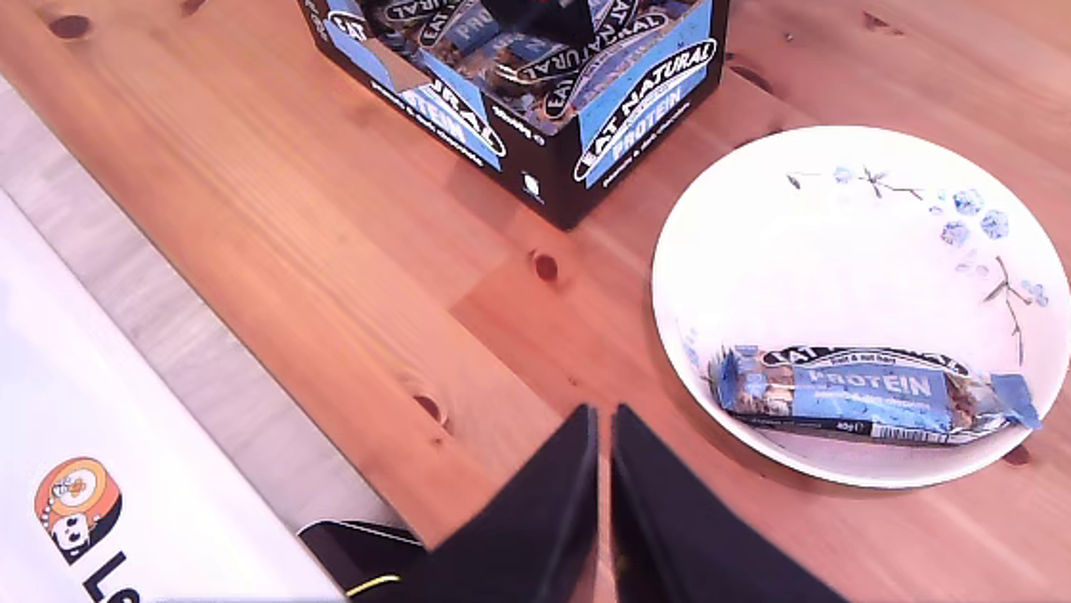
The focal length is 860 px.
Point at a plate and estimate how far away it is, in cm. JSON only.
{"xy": [829, 235], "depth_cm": 46.3}
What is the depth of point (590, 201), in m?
0.483
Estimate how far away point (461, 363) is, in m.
0.448
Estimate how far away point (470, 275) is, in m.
0.475
